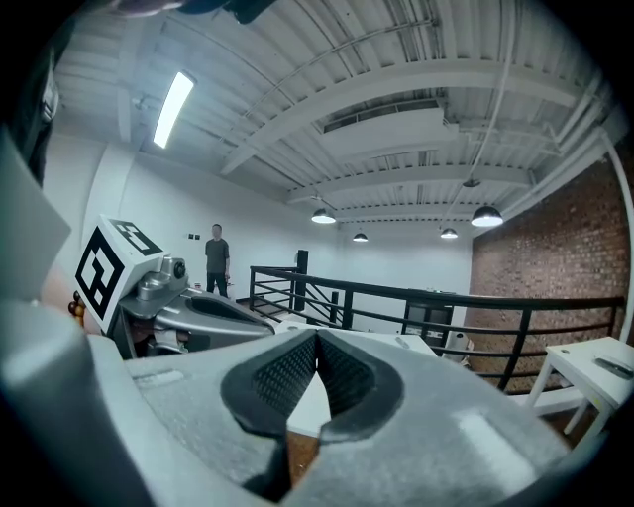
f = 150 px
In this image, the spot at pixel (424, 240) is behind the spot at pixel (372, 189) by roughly 1.67 m.
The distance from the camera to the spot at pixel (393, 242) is 5.86 m.
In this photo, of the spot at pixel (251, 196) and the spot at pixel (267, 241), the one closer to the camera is the spot at pixel (251, 196).
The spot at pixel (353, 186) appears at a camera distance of 2.98 m.
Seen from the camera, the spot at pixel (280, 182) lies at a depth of 3.58 m.
